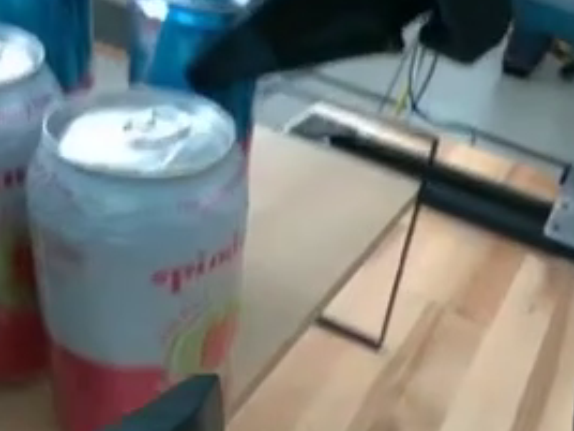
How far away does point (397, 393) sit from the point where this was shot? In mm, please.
498 mm
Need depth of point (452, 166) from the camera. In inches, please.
31.5 in
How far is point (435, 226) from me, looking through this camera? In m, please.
0.702 m
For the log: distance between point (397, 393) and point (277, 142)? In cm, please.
20.0 cm
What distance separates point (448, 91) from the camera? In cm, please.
335.0 cm
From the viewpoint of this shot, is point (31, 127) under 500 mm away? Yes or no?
Yes
